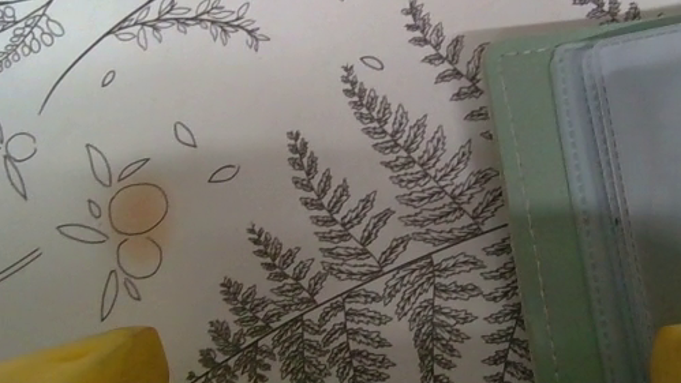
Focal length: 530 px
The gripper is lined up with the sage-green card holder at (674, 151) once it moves 5 centimeters to the right and 3 centimeters up.
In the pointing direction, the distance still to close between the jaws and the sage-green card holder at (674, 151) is 2 centimeters.
